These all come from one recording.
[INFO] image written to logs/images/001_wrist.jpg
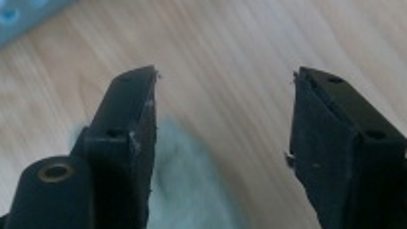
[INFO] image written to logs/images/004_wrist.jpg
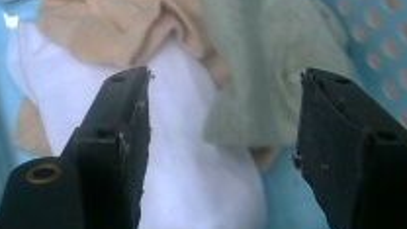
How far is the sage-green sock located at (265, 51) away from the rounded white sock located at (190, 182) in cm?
6.4 cm
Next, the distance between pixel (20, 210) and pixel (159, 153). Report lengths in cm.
12.3 cm
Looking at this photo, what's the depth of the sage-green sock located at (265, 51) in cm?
18.4 cm
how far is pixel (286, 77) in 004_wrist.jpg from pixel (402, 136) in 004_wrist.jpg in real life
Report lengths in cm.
11.3 cm
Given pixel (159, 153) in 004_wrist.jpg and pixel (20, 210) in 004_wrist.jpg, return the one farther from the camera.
pixel (159, 153) in 004_wrist.jpg
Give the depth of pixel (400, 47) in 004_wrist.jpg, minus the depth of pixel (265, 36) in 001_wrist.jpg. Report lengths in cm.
-2.8 cm
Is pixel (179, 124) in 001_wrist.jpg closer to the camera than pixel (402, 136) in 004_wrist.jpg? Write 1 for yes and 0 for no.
0
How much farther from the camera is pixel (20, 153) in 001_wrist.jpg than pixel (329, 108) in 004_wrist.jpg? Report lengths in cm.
10.0 cm
